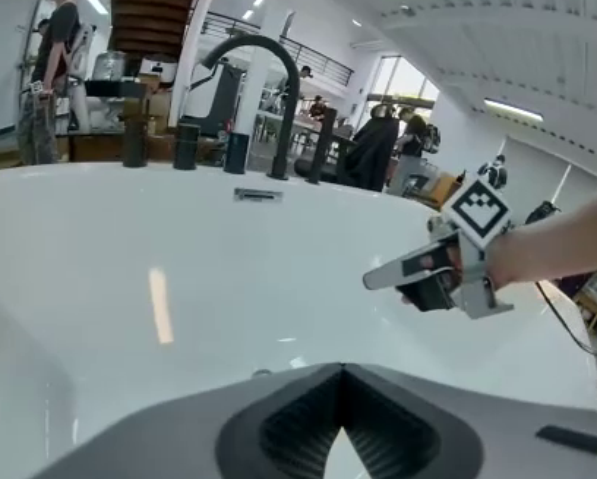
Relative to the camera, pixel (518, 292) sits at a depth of 42 centimeters.
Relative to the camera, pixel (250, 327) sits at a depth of 54 centimeters.
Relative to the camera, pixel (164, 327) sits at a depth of 45 centimeters.
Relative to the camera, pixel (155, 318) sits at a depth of 44 centimeters.
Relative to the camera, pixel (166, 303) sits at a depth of 44 centimeters.
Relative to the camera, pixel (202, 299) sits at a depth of 48 centimeters.
